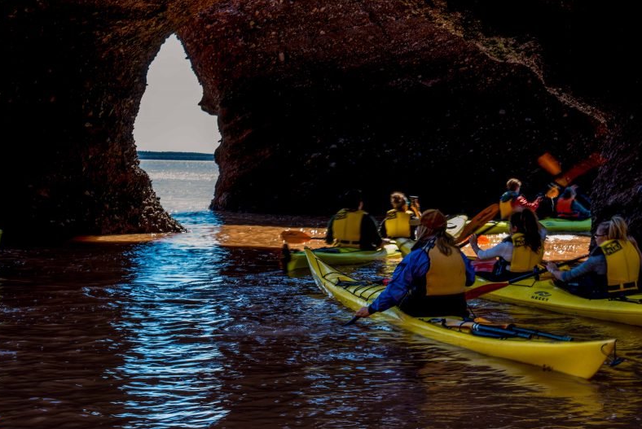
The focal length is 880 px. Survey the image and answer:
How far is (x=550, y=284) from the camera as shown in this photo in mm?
8867

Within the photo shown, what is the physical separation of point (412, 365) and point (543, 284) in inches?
116

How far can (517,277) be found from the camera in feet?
30.1

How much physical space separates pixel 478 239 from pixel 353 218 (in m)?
4.04

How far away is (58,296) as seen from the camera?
9.54 m

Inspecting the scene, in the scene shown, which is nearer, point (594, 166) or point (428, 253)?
point (428, 253)

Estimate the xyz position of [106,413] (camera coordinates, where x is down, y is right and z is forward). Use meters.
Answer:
(1.20, -1.28, 5.30)

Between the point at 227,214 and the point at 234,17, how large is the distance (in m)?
4.93

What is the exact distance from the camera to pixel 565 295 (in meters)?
8.54

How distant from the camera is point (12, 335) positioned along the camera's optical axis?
7.49 meters

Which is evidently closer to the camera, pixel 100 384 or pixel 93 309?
pixel 100 384

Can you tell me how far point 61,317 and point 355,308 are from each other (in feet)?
9.06

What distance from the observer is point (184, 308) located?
8.76 meters

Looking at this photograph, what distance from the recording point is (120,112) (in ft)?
53.0

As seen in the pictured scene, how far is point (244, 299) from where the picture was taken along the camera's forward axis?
9.34m

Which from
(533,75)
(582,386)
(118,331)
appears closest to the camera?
(582,386)

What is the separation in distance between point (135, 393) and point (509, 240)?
500cm

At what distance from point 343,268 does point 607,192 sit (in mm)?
3614

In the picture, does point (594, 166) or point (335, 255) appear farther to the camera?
point (594, 166)

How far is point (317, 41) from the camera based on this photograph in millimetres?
21487

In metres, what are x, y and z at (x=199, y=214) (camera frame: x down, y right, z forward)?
(0.00, -3.16, 23.01)

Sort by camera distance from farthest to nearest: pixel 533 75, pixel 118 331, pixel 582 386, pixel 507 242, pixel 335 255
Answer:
pixel 533 75 > pixel 335 255 > pixel 507 242 > pixel 118 331 > pixel 582 386

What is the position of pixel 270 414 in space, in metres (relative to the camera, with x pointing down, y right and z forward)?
(1.20, -0.31, 5.27)
